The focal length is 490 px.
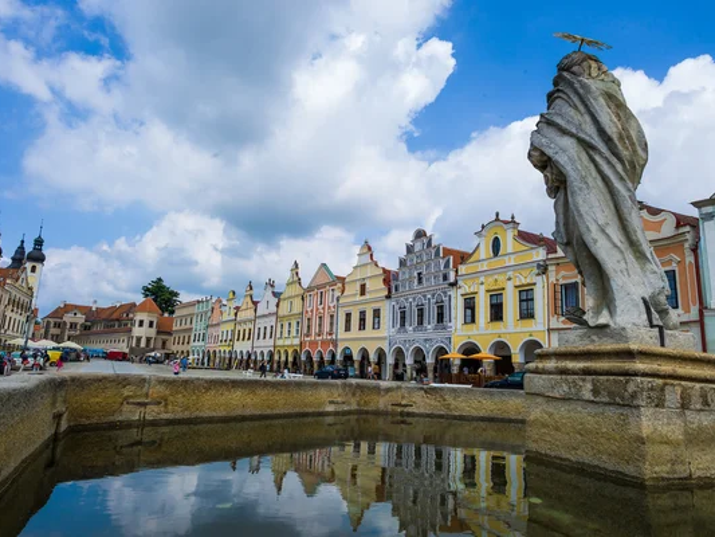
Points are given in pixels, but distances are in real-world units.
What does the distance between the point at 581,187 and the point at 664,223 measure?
22.3 metres

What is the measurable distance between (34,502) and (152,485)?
33.9 inches

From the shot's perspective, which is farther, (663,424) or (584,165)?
(584,165)

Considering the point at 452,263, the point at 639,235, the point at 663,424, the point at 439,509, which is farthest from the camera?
the point at 452,263

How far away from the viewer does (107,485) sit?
4155 millimetres

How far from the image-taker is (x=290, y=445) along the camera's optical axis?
6.52 metres

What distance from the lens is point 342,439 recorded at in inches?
283

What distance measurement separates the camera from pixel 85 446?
618cm

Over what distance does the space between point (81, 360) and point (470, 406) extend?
65258mm

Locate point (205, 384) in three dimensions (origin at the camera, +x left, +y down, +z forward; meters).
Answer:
(2.81, 2.15, 9.05)

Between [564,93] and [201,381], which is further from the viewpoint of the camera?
[201,381]

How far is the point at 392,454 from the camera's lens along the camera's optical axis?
6028mm

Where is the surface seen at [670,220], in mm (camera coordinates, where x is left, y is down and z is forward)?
(-14820, -2252, 23806)

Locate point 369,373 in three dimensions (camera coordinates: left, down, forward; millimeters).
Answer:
(-959, 8572, 40099)

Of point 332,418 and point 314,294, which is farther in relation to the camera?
point 314,294

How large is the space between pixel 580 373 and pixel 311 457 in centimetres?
306

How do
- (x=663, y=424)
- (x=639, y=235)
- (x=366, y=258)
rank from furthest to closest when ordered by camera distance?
(x=366, y=258) → (x=639, y=235) → (x=663, y=424)

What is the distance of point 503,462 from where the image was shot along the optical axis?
573cm

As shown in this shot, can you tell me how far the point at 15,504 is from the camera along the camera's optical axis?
3.62 meters

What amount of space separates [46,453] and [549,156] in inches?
266

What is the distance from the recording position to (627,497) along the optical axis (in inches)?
155

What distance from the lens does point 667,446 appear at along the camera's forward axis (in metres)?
4.34

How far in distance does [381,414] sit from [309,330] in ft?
130
